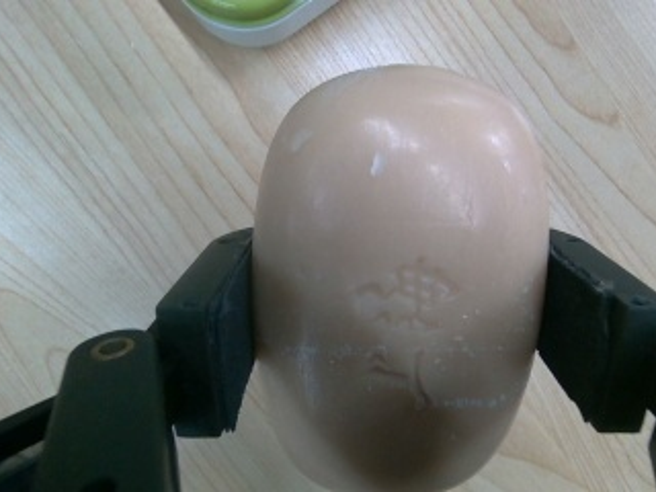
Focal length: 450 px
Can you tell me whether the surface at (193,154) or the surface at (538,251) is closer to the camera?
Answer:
The surface at (538,251)
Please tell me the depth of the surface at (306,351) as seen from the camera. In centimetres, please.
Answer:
8.2 cm
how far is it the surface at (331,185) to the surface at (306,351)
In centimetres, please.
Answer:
3.0 cm
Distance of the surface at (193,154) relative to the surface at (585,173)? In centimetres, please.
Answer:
14.7 cm
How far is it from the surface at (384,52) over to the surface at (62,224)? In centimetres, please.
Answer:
13.0 cm
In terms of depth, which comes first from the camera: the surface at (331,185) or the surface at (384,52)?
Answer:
The surface at (331,185)
